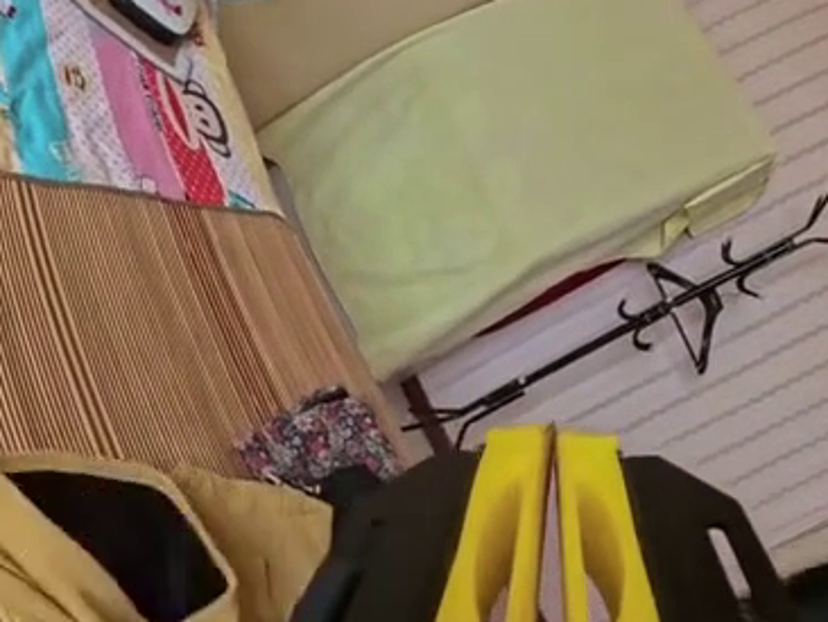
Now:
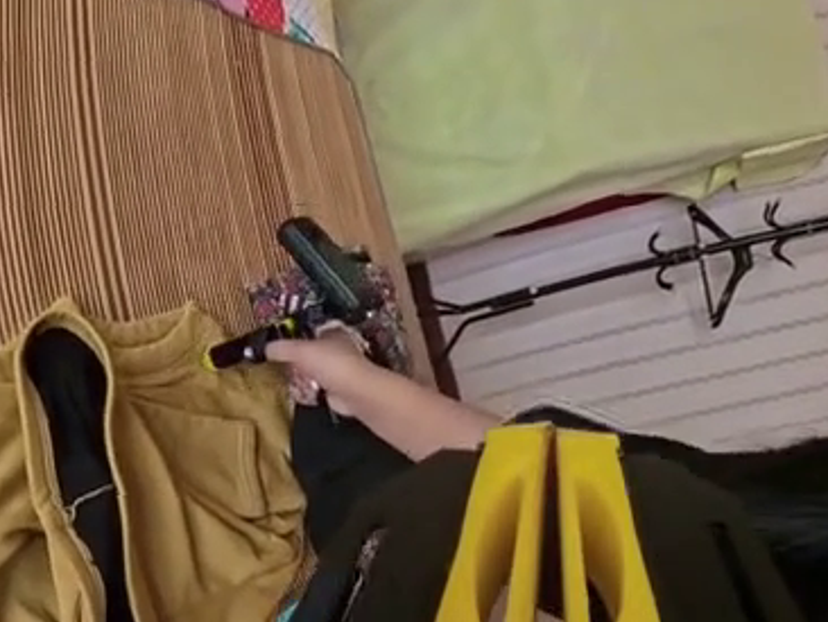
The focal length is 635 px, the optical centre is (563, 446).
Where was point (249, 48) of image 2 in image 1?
[196, 229]
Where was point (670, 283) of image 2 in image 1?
[648, 343]
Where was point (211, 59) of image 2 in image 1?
[163, 249]
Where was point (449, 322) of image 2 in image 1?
[451, 426]
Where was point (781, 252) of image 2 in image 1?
[746, 286]
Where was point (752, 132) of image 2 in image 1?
[689, 180]
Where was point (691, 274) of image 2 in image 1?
[666, 329]
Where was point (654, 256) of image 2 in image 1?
[627, 321]
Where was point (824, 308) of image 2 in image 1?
[801, 329]
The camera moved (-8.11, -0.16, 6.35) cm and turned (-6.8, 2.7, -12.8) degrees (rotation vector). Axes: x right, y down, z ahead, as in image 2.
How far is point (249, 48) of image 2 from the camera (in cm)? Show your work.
Match in image 1: (196, 229)
Lens distortion: too large to triangulate
Depth ~ 83.2 cm
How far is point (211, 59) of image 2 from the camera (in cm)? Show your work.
Match in image 1: (163, 249)
Lens distortion: too large to triangulate
Depth ~ 74.4 cm
